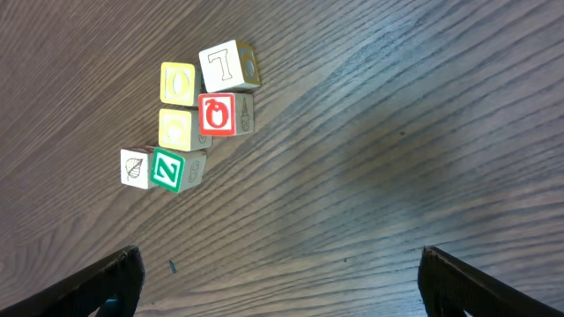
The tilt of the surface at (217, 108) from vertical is 90°.
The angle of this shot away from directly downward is 22°.
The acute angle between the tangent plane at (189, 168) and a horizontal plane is 89°.
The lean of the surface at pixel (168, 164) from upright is 89°.
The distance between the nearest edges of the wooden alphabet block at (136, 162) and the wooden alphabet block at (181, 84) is 45 millimeters.
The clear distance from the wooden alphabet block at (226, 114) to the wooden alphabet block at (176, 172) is 25 millimeters.
